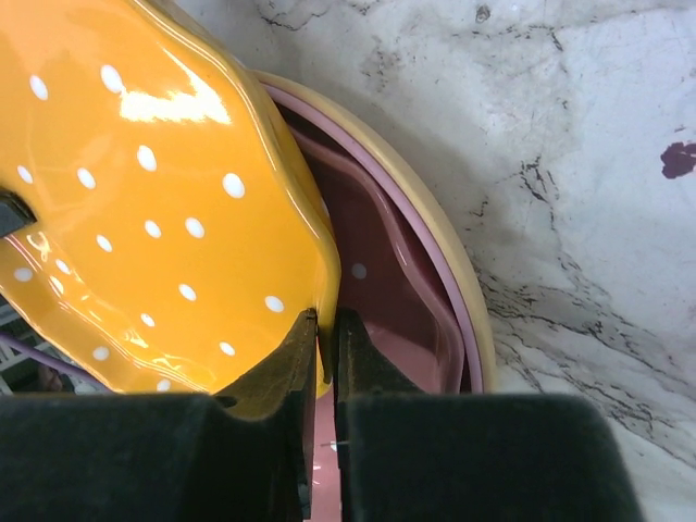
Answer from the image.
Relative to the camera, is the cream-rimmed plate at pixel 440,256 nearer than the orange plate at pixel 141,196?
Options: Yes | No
Yes
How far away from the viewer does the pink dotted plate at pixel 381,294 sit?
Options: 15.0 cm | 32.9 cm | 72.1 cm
15.0 cm
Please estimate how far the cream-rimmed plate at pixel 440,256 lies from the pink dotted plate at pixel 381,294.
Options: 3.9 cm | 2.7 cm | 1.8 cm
3.9 cm
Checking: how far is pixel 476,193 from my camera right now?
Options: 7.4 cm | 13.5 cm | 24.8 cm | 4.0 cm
13.5 cm
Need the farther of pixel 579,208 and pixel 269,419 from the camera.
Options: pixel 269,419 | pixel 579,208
pixel 579,208
